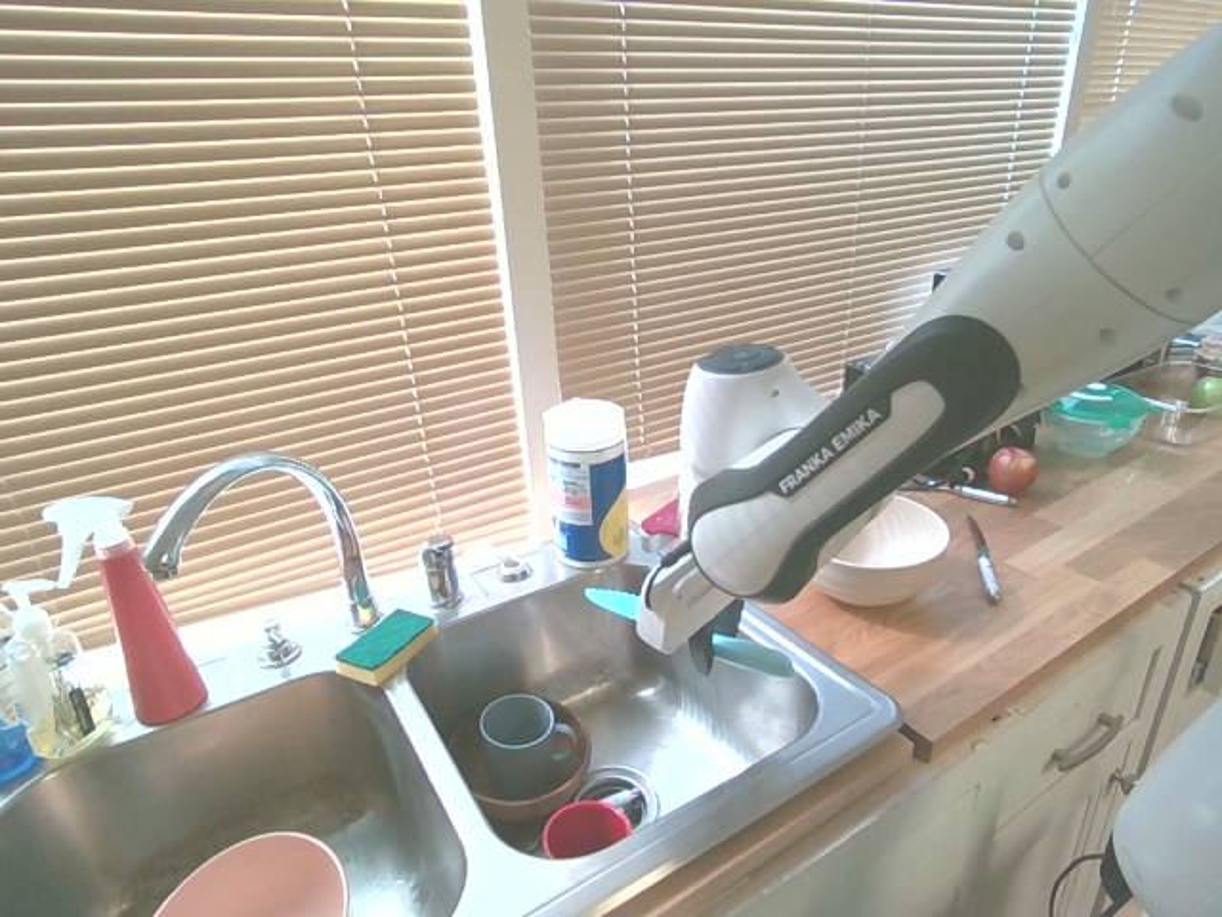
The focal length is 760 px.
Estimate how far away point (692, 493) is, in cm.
64.9
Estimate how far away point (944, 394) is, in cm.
40.7
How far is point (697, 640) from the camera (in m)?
0.759
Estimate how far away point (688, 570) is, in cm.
66.6
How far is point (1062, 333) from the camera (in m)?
0.388
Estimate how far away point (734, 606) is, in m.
0.761
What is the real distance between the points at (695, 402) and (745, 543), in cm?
14.0
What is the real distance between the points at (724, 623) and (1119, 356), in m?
0.459
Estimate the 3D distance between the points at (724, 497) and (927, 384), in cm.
15.9
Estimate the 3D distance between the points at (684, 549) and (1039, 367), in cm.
33.5
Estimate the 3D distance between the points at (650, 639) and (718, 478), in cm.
16.4
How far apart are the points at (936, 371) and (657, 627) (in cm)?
34.9
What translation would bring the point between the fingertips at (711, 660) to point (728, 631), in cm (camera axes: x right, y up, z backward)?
1.4, 3.6, 2.4
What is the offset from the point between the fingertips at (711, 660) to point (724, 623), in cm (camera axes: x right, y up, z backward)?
1.0, 4.4, 2.7
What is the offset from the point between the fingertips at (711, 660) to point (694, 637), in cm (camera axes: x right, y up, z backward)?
-2.2, 3.3, 3.9
